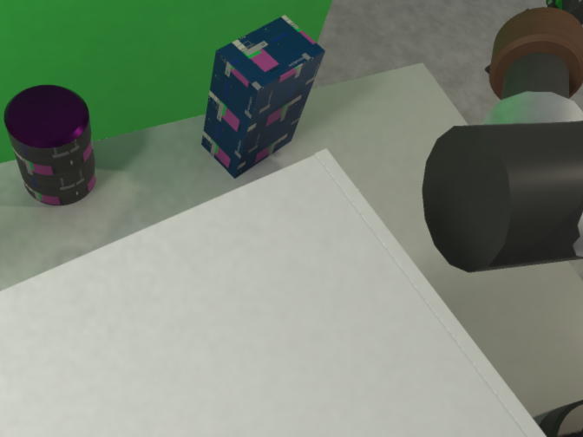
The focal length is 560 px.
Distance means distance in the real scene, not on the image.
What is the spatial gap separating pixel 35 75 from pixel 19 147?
38.3 cm

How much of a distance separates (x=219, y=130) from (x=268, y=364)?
421 millimetres

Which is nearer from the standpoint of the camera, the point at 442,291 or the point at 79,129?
the point at 79,129

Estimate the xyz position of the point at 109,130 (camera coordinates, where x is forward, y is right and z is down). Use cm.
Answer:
(101.0, -33.1, -16.0)

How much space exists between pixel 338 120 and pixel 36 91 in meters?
0.37

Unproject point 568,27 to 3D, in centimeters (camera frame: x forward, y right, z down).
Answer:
(49.1, 23.5, -16.2)

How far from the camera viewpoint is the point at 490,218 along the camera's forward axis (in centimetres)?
36.6

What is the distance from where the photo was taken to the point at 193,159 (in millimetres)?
649

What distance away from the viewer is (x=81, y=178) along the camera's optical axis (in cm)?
55.6

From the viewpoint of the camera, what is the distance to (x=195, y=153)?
65.4cm

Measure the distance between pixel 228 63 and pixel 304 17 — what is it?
515 millimetres

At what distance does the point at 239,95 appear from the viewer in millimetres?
548

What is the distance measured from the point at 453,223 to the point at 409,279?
0.518ft

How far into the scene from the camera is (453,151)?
1.305ft

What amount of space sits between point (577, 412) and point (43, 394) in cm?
53.3

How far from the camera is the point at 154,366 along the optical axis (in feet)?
0.71

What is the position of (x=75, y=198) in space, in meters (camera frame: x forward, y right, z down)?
(0.578, -0.225, -0.020)

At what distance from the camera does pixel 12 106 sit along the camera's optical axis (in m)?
0.50

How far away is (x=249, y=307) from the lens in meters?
0.24
